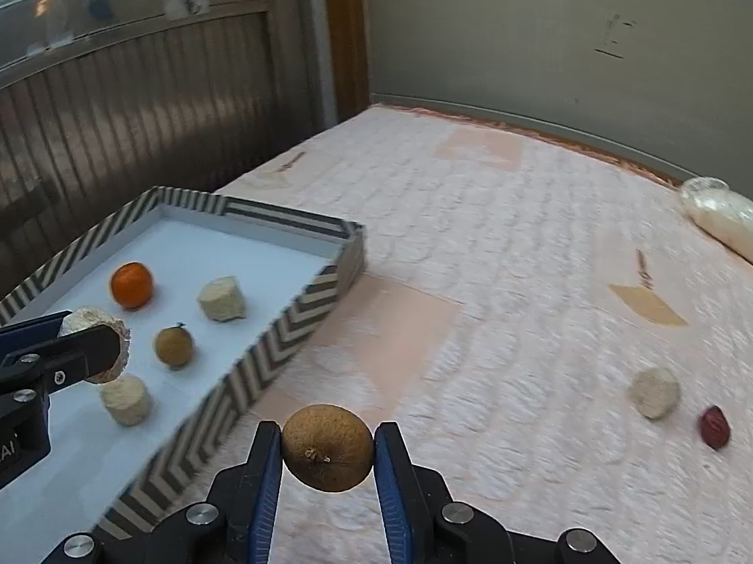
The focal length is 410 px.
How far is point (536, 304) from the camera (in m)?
0.252
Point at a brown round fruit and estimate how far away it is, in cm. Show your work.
Pixel: (325, 440)
Opposite edges: (327, 404), (327, 491)
Size in the image = 491 − 404 = 87 px
Physical size ≈ 2.5 cm
Distance from the camera = focal length × physical size / size in the image = 410 × 2.5 / 87 = 11.8 cm
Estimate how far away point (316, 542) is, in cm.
16.1
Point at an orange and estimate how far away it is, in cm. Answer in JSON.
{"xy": [133, 283], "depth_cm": 26.7}
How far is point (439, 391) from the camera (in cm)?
21.1
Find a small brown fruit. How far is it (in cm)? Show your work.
Pixel: (174, 346)
Opposite edges: (167, 327), (180, 367)
Size in the image = √((180 − 167)² + (367 − 327)²) = 42 px
Physical size ≈ 2.4 cm
Distance from the camera = focal length × physical size / size in the image = 410 × 2.4 / 42 = 23.4 cm
